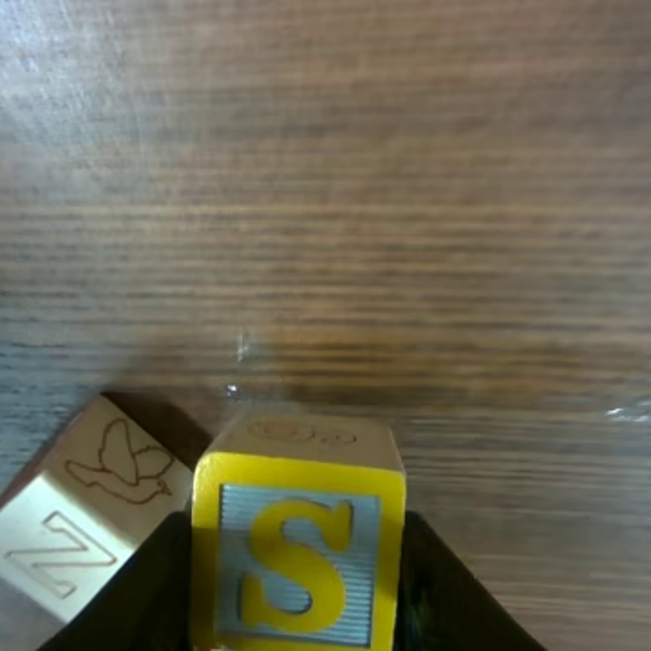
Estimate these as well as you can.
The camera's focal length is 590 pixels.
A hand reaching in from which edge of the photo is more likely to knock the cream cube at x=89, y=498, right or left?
left
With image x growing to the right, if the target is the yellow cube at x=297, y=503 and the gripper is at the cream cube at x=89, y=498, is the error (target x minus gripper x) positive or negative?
positive
